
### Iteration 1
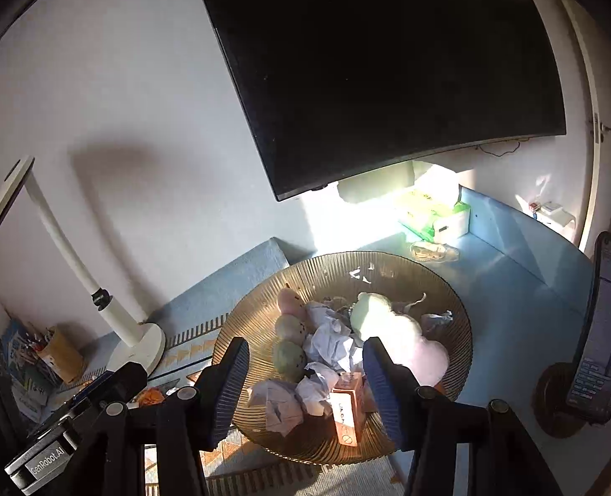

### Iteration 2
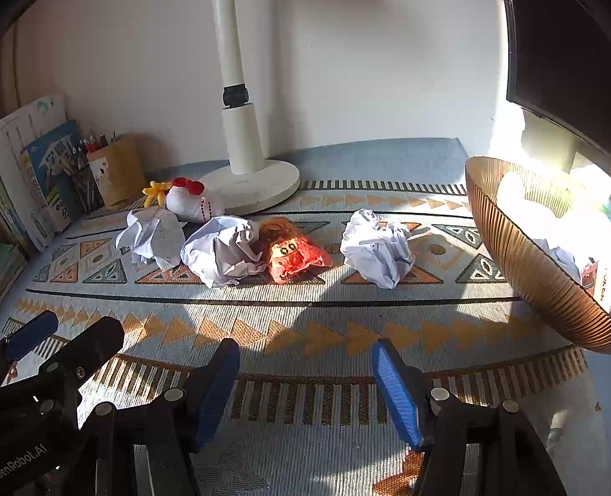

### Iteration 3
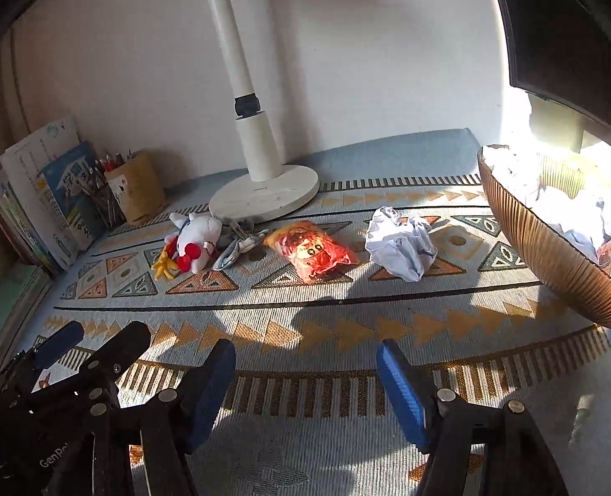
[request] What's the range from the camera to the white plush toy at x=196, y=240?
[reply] roughly 0.229 m
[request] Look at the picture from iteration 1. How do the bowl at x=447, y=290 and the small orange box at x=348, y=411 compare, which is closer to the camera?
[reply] the small orange box
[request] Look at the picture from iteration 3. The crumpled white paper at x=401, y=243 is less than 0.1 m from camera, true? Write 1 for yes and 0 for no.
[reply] 0
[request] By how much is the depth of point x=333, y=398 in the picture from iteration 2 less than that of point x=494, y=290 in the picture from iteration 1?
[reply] 0.169 m
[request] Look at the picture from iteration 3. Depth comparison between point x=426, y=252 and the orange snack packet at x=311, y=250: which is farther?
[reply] the orange snack packet at x=311, y=250
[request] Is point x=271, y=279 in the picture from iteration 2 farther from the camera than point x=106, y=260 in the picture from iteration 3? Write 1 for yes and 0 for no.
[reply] 0
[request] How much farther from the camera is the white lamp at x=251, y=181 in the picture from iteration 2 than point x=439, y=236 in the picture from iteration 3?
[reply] 0.098 m
